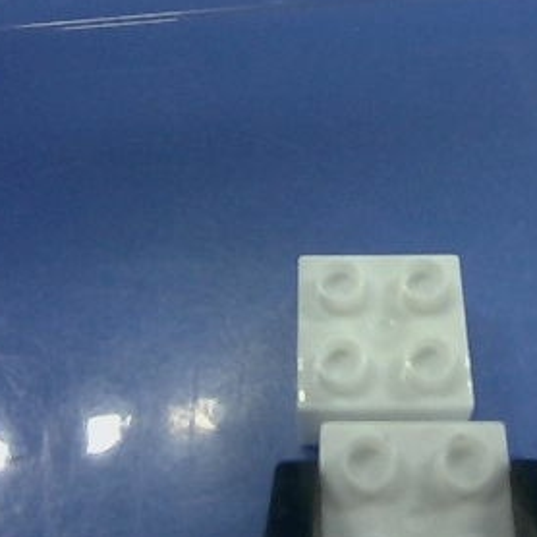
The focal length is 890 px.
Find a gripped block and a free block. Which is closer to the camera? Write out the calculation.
Gripped block: pixel (416, 530), depth ≈ 14.2 cm
Free block: pixel (383, 335), depth ≈ 16.7 cm
Comparison: 14.2 < 16.7
Answer: gripped block
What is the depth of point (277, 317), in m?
0.190
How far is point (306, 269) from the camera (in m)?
0.174
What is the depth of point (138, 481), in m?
0.170
